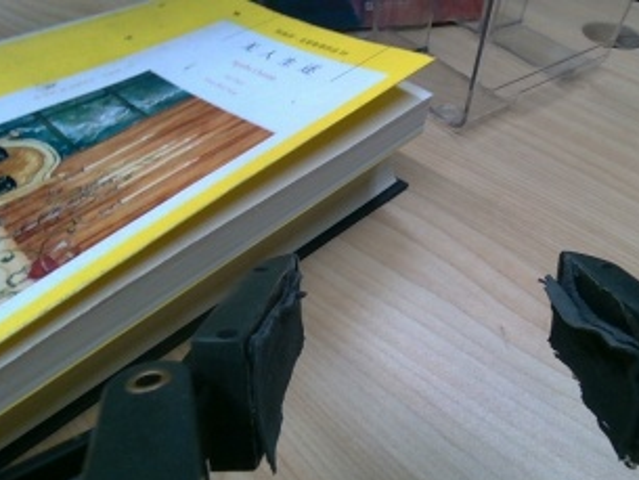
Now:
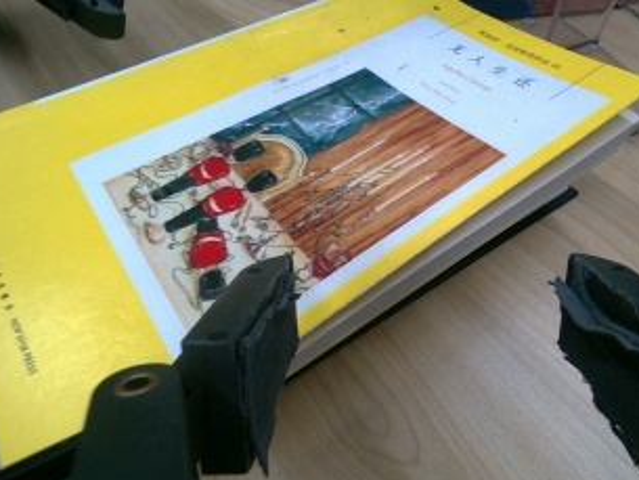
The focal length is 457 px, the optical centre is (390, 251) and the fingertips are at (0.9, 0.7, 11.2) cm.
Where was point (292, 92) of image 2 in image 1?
[57, 97]
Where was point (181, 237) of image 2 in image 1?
out of view
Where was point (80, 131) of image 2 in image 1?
out of view
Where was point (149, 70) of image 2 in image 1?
out of view
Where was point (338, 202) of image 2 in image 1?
[82, 199]
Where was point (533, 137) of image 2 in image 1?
[306, 114]
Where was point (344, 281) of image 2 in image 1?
[62, 279]
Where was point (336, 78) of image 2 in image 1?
[113, 81]
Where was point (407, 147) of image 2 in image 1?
[174, 138]
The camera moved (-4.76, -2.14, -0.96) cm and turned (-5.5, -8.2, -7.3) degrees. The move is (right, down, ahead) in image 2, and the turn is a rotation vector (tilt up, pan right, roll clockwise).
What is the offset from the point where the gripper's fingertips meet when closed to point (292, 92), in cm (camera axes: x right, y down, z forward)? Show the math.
Match in image 1: (57, 97)
Lens distortion: small
With the camera's turn undone = (57, 97) rotated by (5.5, 8.2, 7.3) degrees = (160, 26)
Disparity in x = 160 − 292 = -132 px
Pixels from centre = 160 − 390 = -230 px
Depth = (focal length × move right − pixels from centre × move ahead) / disparity = (457 × (-4.76) − (-230) × (-0.96)) / (-132) = (-2175.32 − 220.8) / (-132) = -2396.12 / (-132) = 18.2 cm
Right of the camera = (x − centre x) × depth / focal length = (292 − 390) × 18.2 / 457 = -3.9 cm
Down from the camera = (y − centre y) × depth / focal length = (92 − 251) × 18.2 / 457 = -6.3 cm
Offset = (right, down, depth) − fingertips = (-3.9, -6.3, 18.2) − (0.9, 0.7, 11.2) = (-4.8, -7.0, 7.0) cm
Is that point where the fingertips would close? no
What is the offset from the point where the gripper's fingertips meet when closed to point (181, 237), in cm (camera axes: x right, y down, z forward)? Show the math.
Match in image 1: out of view, so can't triangulate
Depth by eye ≈ 13.8 cm
Right of the camera = (x − centre x) × depth / focal length = (181 − 390) × 13.8 / 457 = -6.3 cm
Down from the camera = (y − centre y) × depth / focal length = (237 − 251) × 13.8 / 457 = -0.4 cm
Offset = (right, down, depth) − fingertips = (-6.3, -0.4, 13.8) − (0.9, 0.7, 11.2) = (-7.2, -1.1, 2.6) cm
Is that point where the fingertips would close? no
